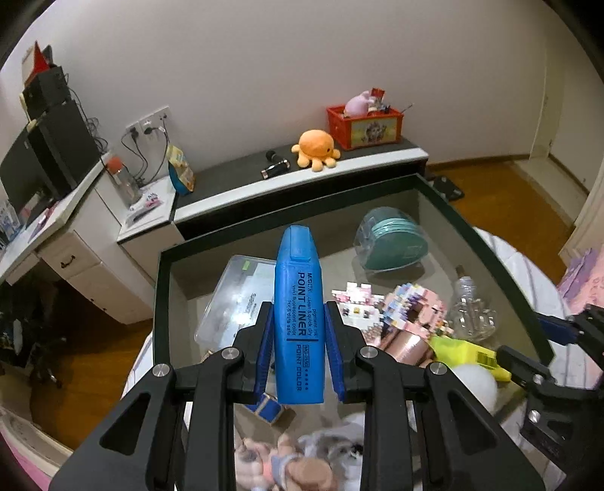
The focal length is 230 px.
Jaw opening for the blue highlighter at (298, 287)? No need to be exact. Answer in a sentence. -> For the blue highlighter at (298, 287), the width is 24mm.
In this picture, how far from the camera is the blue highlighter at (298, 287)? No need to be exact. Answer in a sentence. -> Judging by eye, the blue highlighter at (298, 287) is 115mm from the camera.
